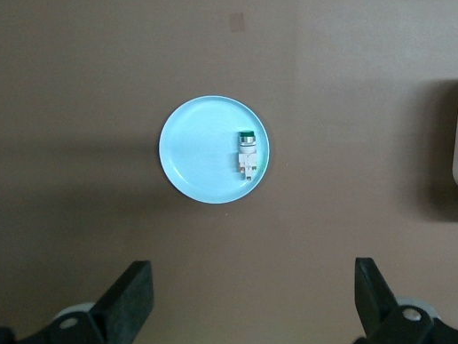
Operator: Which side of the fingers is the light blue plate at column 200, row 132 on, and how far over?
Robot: Looks like 12.2 cm to the left.
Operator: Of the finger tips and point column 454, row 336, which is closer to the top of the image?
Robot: The finger tips are closer to the top edge than point column 454, row 336.
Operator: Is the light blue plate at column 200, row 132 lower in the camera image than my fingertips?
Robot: No.
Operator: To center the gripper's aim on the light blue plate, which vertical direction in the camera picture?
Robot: Should be up.
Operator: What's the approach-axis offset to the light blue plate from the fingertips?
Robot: About 42.7 cm.
